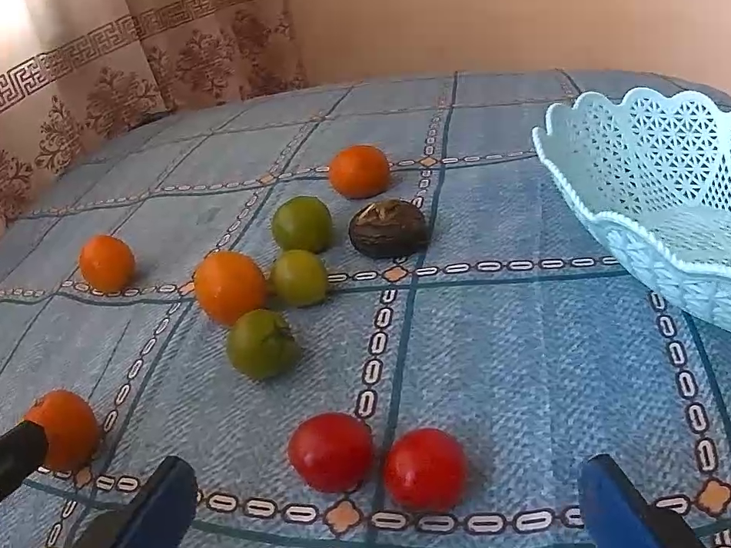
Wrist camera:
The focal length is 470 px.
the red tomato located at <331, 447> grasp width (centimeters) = 2.8
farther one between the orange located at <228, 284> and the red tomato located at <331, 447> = orange
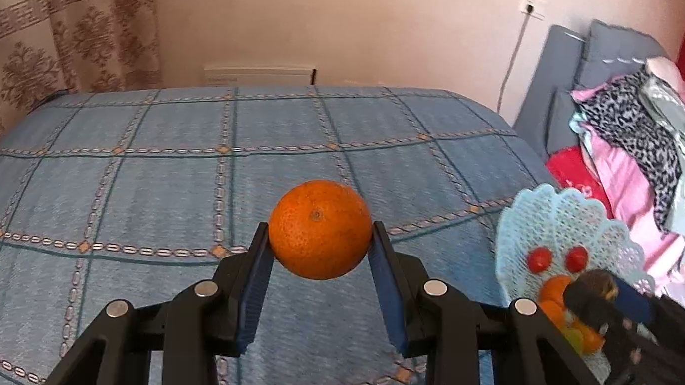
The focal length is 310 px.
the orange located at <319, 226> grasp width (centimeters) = 3.8
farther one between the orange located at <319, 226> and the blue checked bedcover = blue checked bedcover
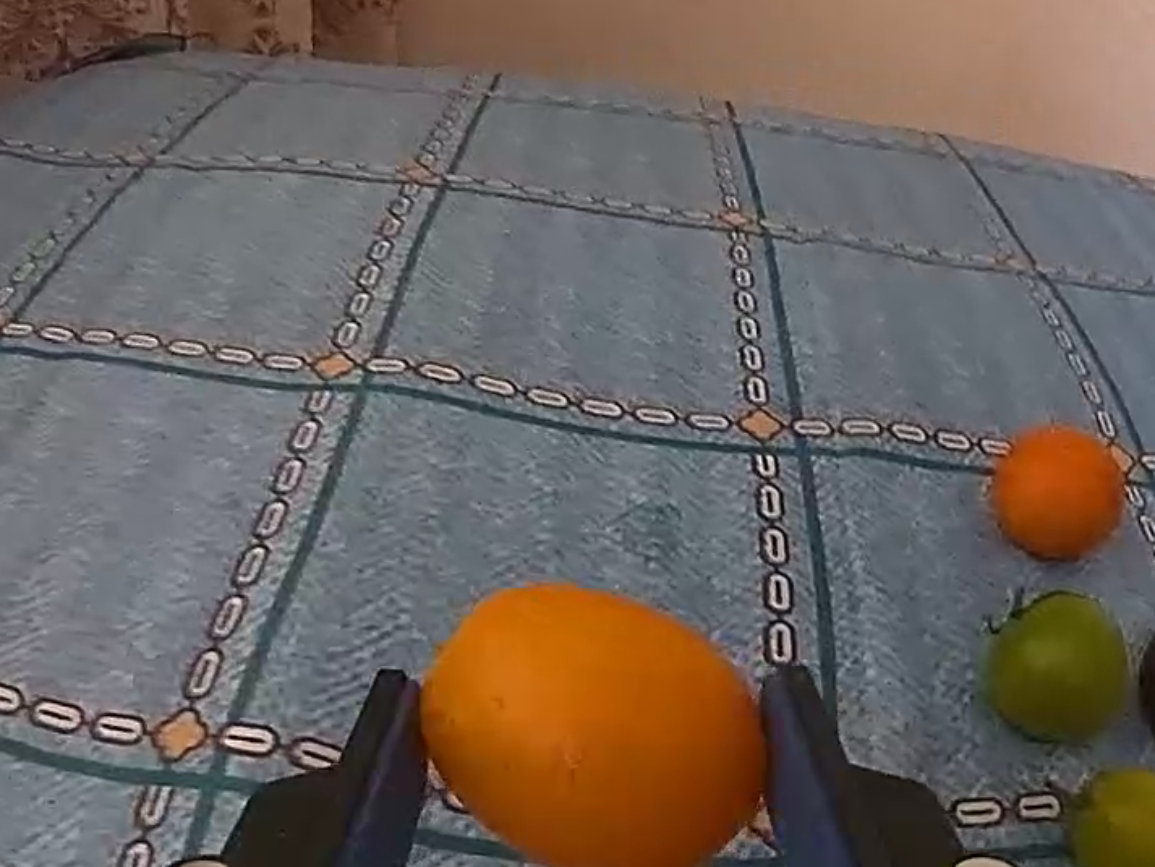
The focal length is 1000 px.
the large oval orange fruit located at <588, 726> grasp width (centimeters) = 4.3
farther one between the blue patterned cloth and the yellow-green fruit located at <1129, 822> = blue patterned cloth
